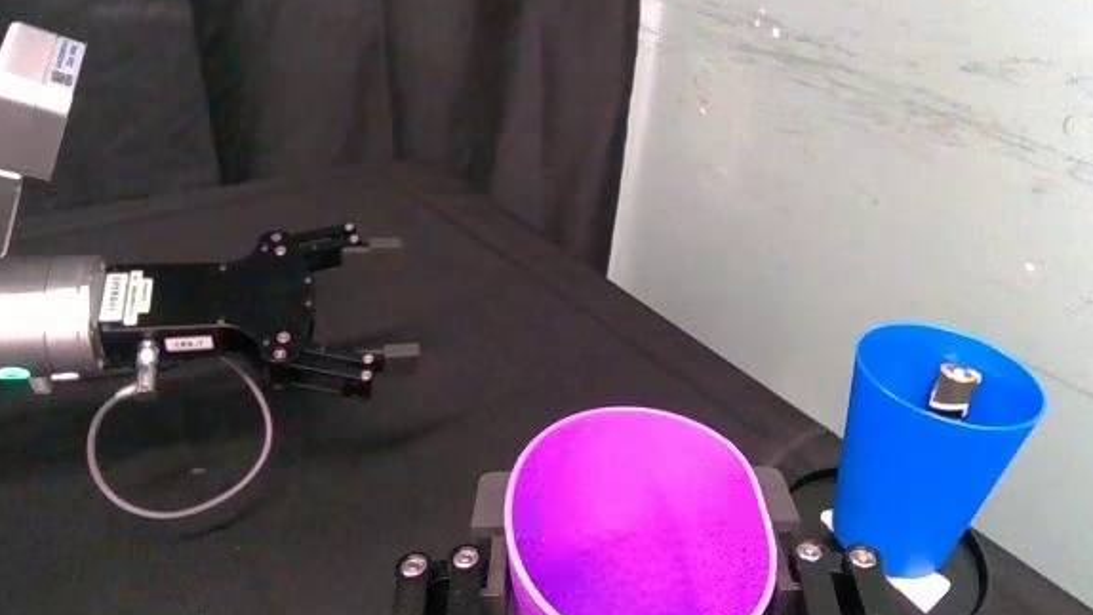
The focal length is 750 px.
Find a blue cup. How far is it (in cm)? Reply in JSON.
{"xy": [920, 473], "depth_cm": 25.3}
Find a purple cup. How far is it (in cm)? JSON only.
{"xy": [636, 520], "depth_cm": 16.7}
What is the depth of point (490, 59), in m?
0.896
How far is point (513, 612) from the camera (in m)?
0.141
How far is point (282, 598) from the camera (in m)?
0.363
